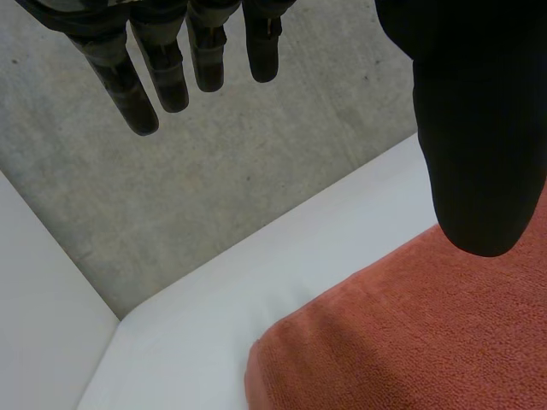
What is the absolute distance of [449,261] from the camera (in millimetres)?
278

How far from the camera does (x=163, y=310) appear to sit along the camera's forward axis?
55.4 cm

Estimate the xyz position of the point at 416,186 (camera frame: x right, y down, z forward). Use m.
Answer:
(0.194, -0.029, 0.457)

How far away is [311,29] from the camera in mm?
638

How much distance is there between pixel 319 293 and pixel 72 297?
43.6 centimetres

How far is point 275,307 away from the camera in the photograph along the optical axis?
1.205 feet

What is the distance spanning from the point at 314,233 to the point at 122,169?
37.4cm

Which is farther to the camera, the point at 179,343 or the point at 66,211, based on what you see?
the point at 66,211

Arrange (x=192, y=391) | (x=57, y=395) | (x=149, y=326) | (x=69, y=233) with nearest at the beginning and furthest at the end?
(x=192, y=391) → (x=57, y=395) → (x=149, y=326) → (x=69, y=233)

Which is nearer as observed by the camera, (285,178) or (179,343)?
(179,343)

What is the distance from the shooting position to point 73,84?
22.65 inches

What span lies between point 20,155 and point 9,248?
0.604 ft

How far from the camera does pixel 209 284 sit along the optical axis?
0.542 metres

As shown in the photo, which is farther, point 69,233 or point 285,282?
point 69,233

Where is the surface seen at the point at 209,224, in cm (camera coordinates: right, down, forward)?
(-12.7, 3.2, 66.2)

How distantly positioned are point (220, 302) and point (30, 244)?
335 mm

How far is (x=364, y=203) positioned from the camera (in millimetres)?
502

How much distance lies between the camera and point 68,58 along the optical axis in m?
0.567

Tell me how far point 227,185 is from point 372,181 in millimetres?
271

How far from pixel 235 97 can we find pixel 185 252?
1.031ft

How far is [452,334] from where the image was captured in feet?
0.710

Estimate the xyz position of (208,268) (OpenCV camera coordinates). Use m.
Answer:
(-0.122, 0.114, 0.626)

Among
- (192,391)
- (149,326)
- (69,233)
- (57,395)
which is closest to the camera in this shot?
(192,391)
